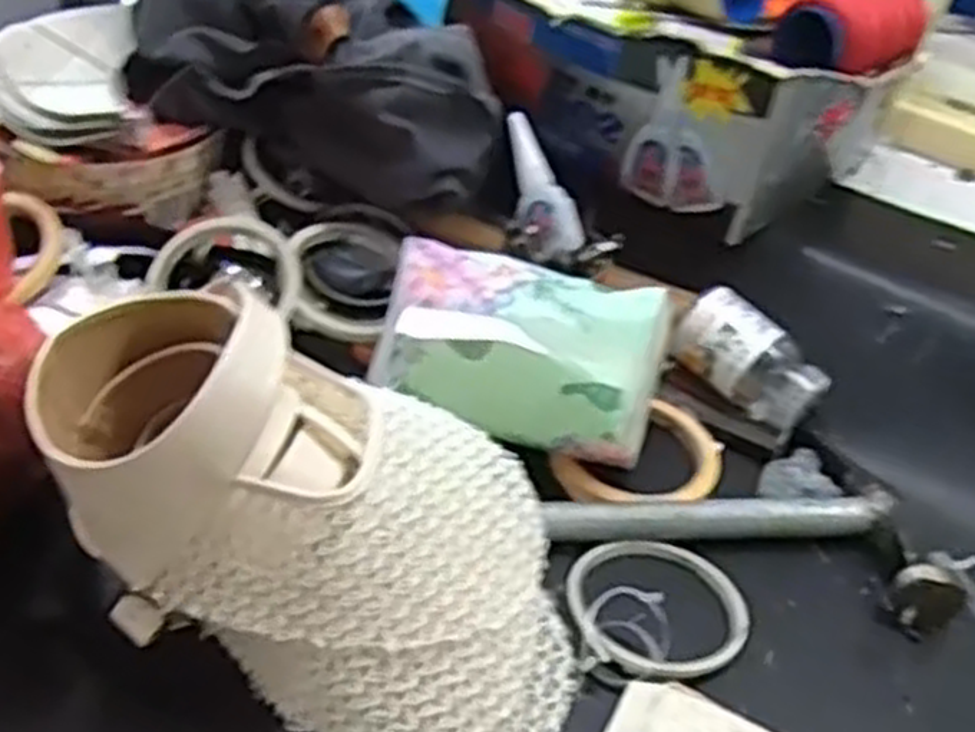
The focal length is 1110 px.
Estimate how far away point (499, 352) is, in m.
0.562
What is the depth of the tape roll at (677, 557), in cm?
54.8
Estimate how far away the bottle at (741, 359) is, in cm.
65.6
